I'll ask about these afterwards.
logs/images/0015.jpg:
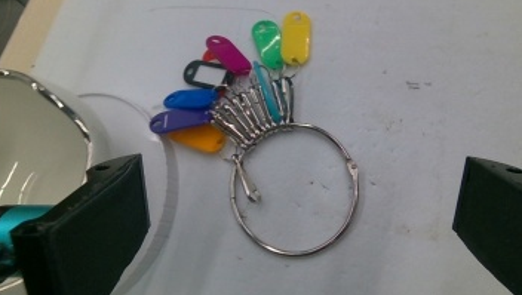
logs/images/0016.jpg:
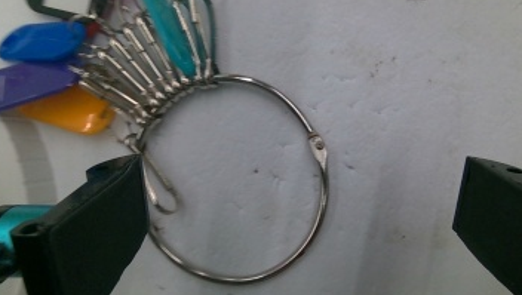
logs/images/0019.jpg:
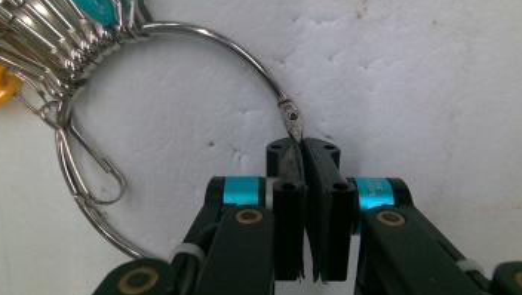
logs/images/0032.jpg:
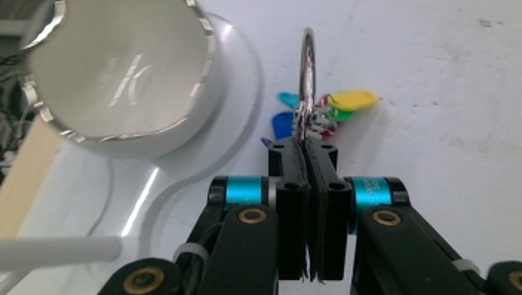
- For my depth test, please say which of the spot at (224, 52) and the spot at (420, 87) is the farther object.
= spot at (224, 52)
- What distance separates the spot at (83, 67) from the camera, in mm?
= 250
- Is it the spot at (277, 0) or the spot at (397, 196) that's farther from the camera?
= spot at (277, 0)
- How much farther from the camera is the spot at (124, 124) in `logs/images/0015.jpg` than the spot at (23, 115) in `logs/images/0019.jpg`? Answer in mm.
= 135
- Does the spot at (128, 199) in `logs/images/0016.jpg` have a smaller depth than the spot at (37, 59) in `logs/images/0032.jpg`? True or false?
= True
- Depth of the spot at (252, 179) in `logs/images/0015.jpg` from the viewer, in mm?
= 225
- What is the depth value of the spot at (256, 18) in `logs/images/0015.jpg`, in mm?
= 268
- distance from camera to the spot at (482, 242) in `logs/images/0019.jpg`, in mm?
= 109
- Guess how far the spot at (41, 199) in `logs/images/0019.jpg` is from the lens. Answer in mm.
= 124
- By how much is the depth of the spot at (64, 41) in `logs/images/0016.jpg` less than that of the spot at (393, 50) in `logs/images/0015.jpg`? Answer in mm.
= 90
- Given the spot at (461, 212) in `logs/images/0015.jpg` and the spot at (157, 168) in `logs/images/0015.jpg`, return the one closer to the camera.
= spot at (461, 212) in `logs/images/0015.jpg`
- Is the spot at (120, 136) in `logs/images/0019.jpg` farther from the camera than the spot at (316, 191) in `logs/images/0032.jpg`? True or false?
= True
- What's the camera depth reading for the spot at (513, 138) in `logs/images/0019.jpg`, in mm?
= 99
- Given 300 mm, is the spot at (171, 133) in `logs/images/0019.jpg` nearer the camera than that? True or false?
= True
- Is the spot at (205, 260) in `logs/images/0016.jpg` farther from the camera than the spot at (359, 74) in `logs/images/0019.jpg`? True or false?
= True
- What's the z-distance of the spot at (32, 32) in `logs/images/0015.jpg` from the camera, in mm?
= 338
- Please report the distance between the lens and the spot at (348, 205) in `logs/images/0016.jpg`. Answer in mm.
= 131
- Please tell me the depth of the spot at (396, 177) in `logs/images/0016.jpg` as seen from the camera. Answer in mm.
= 127
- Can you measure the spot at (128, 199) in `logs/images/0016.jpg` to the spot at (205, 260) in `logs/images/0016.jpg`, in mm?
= 70
